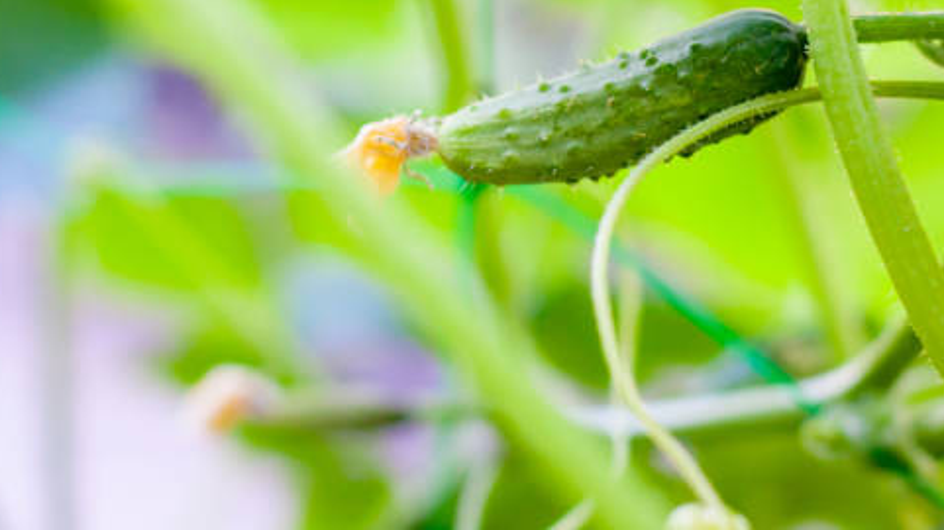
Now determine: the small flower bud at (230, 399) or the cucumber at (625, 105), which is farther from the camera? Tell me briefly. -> the small flower bud
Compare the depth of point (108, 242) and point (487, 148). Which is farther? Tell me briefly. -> Point (108, 242) is deeper.
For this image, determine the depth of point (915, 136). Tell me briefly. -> I'd say 58.5 centimetres.
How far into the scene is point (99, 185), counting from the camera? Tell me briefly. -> Approximately 54.4 centimetres.
